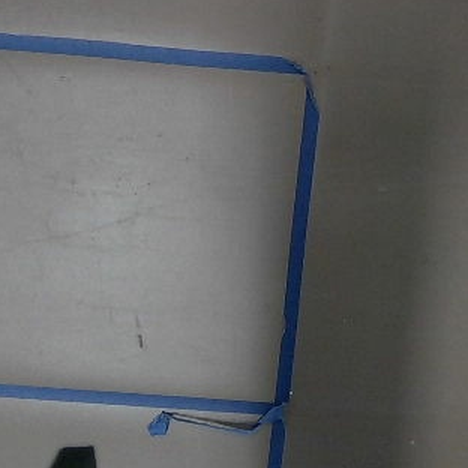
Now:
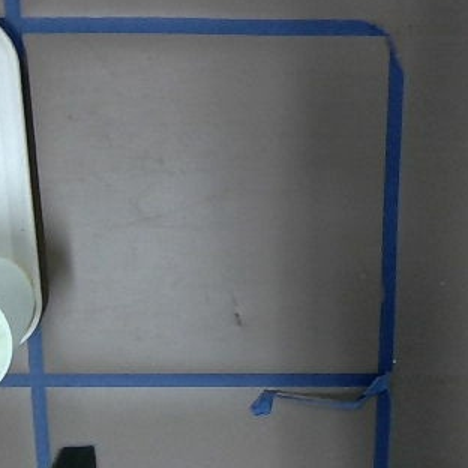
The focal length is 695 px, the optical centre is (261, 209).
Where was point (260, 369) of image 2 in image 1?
[159, 391]
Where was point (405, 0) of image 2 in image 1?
[324, 43]
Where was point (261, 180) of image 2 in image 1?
[172, 208]
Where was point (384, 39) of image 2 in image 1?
[302, 78]
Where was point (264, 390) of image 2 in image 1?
[162, 412]
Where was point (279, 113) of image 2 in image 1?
[193, 143]
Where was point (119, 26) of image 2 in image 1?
[37, 45]
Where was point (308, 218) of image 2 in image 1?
[216, 248]
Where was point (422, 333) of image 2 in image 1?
[322, 368]
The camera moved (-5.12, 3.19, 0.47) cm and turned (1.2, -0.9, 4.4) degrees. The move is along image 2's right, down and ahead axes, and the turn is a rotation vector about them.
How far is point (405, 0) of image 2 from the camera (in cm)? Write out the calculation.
Same point in image 1: (324, 43)
Lens distortion: small
Corrected for the turn = (324, 43) rotated by (-1.2, 0.9, -4.4) degrees = (322, 53)
Parallax in x = 322 - 405 = -83 px
Pixels from centre = 322 - 261 = 61 px
Depth = (focal length * move right - pixels from centre * move ahead) / parallax = (695 * (-5.12) - 61 * 0.47) / (-83) = (-3558.4 - 28.67) / (-83) = -3587.07 / (-83) = 43.2 cm
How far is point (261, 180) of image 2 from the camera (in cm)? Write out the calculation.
Same point in image 1: (172, 208)
Lens distortion: small
Corrected for the turn = (172, 208) rotated by (-1.2, 0.9, -4.4) degrees = (184, 229)
Parallax in x = 184 - 261 = -77 px
Pixels from centre = 184 - 261 = -77 px
Depth = (focal length * move right - pixels from centre * move ahead) / parallax = (695 * (-5.12) - (-77) * 0.47) / (-77) = (-3558.4 - (-36.19)) / (-77) = -3522.21 / (-77) = 45.7 cm
